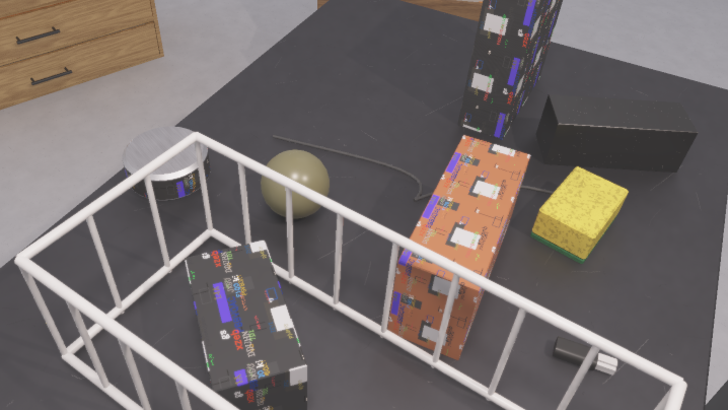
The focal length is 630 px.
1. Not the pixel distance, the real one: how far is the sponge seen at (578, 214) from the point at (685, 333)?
Approx. 13.4 cm.
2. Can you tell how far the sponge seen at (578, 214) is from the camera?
Approx. 59.3 cm.
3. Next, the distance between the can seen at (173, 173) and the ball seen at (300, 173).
Approx. 13.1 cm.
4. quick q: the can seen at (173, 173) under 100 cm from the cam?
Yep.
